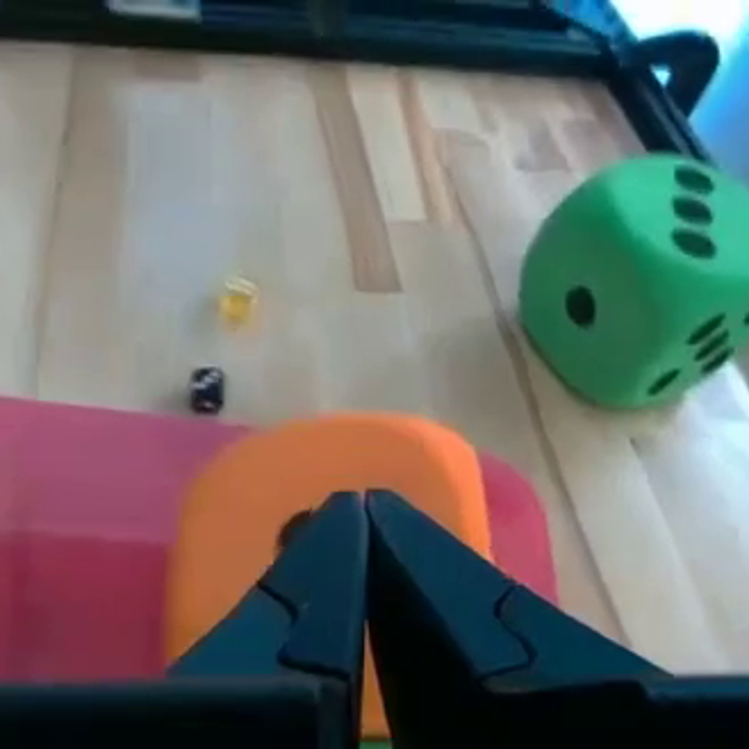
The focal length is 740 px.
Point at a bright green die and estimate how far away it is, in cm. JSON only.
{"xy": [661, 253], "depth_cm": 27.5}
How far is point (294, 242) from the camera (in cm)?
36.8
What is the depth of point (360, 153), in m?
0.419
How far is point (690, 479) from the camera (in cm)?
31.5
